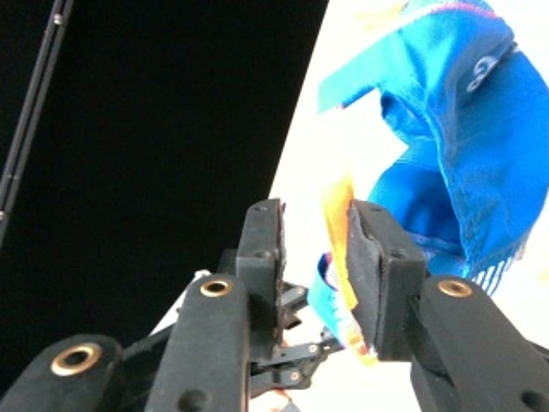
Question: Does pixel x=469, y=175 appear deeper in the image than pixel x=546, y=33? Write 1 for yes and 0 for no.
Answer: 0

Question: Please determine how far apart the cap near x=467, y=146 and pixel x=331, y=393 are. (in cm)
Answer: 33.9 centimeters

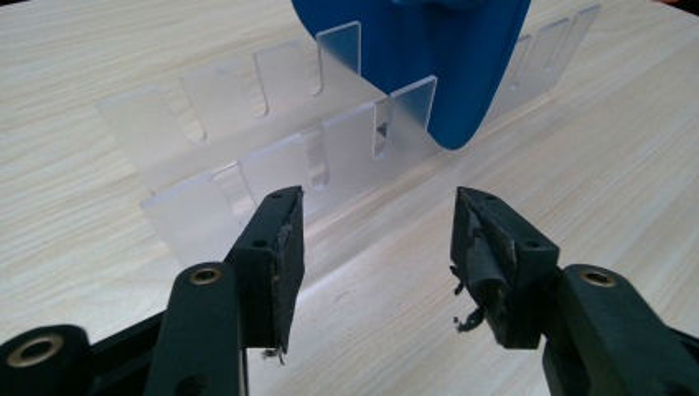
Question: Does pixel x=22, y=136 appear deeper in the image than pixel x=538, y=25? Write 1 for yes and 0 for no.
Answer: 0

Question: Please determine how far apart pixel x=538, y=25 and pixel x=198, y=25 are. (in cm)
Answer: 33.5 centimeters

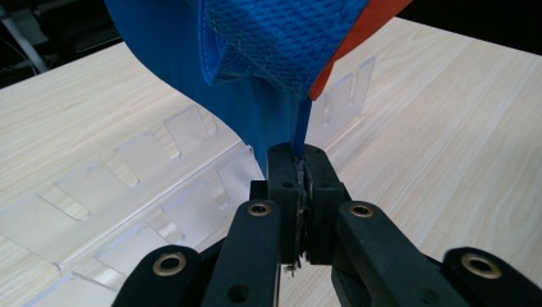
Question: Does the thin blue hem near x=301, y=137 appear deeper in the image than pixel x=81, y=123? Write 1 for yes and 0 for no.
Answer: 0

Question: Please determine how far apart the thin blue hem near x=301, y=137 and the rack near x=127, y=192 are. (in cm)
Answer: 17.2 centimeters

